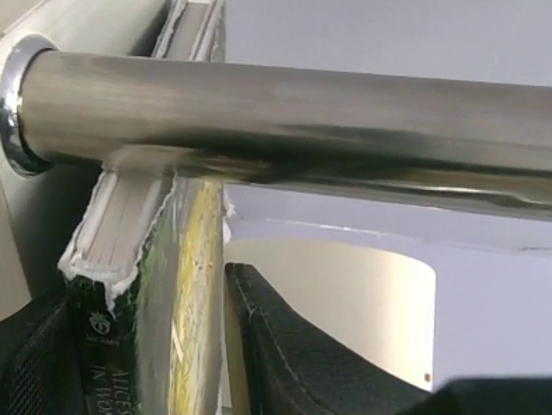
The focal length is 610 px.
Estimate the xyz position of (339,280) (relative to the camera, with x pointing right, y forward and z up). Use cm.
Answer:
(5.6, 58.5, -6.8)

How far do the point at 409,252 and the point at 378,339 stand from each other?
34.5 cm

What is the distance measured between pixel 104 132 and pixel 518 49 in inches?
15.05

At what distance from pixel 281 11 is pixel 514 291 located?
0.61m

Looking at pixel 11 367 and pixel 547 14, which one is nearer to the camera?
pixel 11 367

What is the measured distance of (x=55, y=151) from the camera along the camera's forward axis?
0.12 metres

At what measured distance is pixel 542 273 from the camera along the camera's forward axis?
0.90m

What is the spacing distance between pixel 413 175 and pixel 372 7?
330mm

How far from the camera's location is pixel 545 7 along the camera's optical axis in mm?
400

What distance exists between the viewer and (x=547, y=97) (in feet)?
0.38

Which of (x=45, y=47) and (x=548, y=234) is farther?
(x=548, y=234)

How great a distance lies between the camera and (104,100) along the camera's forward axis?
0.389 ft

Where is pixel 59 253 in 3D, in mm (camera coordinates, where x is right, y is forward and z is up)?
(-56, 151, -12)

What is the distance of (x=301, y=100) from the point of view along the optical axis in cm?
11.6

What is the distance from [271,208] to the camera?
0.85 m

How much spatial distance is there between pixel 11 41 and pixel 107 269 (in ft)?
0.17

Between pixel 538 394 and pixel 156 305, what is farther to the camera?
pixel 156 305

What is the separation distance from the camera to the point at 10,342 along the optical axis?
8.8cm

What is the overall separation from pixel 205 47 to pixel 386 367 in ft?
1.44

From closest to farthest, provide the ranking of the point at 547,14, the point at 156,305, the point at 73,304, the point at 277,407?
1. the point at 277,407
2. the point at 73,304
3. the point at 156,305
4. the point at 547,14

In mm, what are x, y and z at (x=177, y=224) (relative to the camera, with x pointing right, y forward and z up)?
(-24, 145, -4)

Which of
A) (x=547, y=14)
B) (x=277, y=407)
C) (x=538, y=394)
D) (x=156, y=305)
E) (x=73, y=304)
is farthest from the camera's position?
(x=547, y=14)

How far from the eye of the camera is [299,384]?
77 mm
